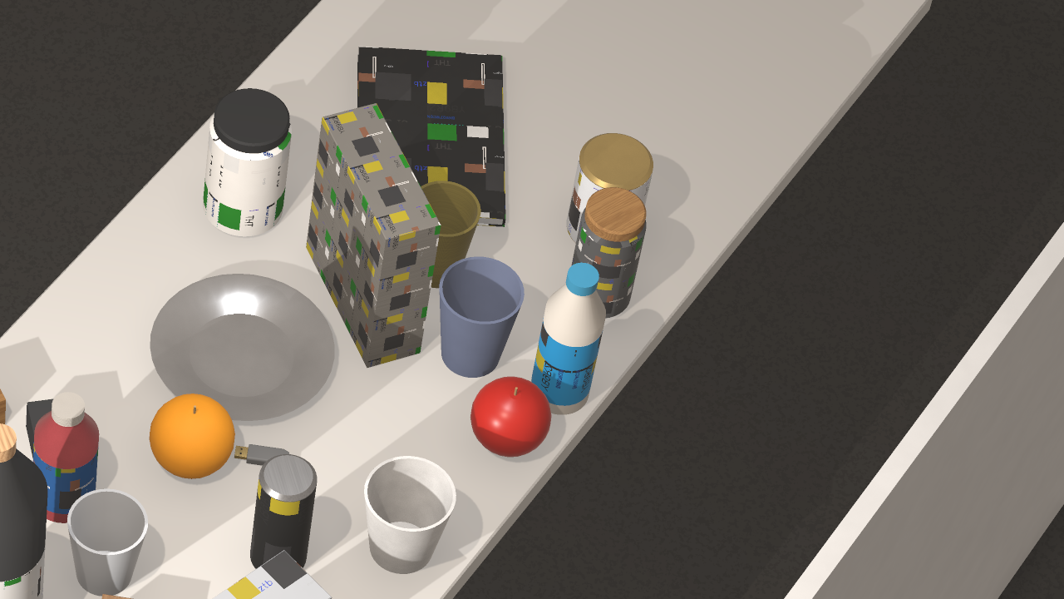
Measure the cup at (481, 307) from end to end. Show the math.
Actual span: about 11.7 cm
Endpoints: (480, 257), (484, 375)
Span in pixels = sqrt((484 - 480)^2 + (375 - 257)^2) = 118 px
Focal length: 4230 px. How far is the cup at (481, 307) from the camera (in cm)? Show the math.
Depth = focal length * actual span / span in pixels = 4230 * 11.7 / 118 = 419.4 cm
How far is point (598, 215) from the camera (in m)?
4.084
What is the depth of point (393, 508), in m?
3.983
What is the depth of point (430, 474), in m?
3.947
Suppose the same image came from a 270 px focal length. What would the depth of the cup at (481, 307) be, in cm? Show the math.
Depth = focal length * actual span / span in pixels = 270 * 11.7 / 118 = 26.8 cm
